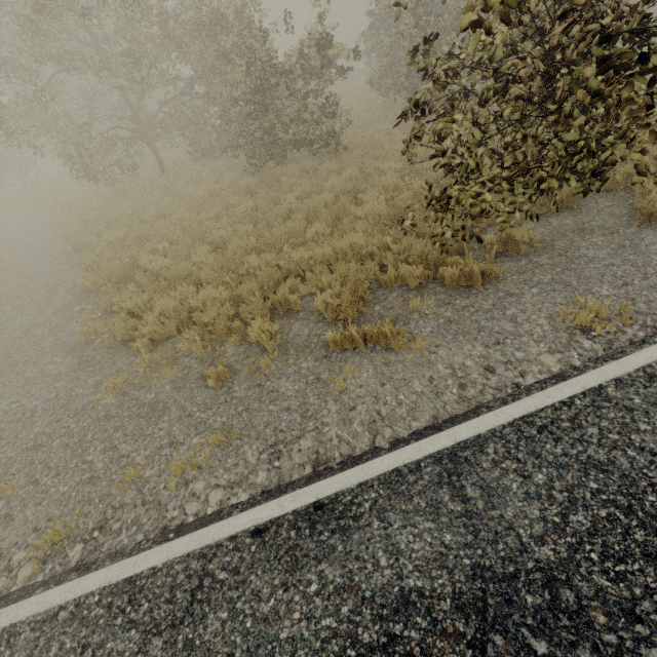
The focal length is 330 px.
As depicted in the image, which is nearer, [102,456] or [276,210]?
[102,456]

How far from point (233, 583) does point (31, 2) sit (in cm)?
1817

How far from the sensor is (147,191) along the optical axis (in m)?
14.2

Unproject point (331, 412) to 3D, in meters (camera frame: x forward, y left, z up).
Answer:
(3.92, -0.03, -1.00)

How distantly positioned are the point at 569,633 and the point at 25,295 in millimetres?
13193

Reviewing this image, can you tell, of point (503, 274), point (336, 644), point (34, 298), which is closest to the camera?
point (336, 644)

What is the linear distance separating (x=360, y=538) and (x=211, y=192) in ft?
39.9

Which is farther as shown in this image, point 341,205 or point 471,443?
point 341,205

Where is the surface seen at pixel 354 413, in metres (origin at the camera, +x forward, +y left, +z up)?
(3.83, -0.31, -0.99)

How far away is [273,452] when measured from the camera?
3.69 m

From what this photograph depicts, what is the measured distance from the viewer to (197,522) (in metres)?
3.22

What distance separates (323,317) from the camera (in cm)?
532

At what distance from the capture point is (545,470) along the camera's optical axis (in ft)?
9.05

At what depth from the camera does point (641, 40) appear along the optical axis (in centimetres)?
274

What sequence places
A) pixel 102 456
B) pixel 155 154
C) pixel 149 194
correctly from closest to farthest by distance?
pixel 102 456, pixel 149 194, pixel 155 154

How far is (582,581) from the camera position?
219 centimetres

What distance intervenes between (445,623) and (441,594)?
0.50 ft

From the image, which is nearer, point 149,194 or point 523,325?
point 523,325

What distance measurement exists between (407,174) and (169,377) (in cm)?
804

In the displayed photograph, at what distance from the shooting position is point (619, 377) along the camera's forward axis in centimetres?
326

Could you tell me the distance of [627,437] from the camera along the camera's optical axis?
9.20 feet

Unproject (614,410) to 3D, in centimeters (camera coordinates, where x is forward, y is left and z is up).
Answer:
(302, -262, -75)

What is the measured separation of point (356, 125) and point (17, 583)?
17.5m
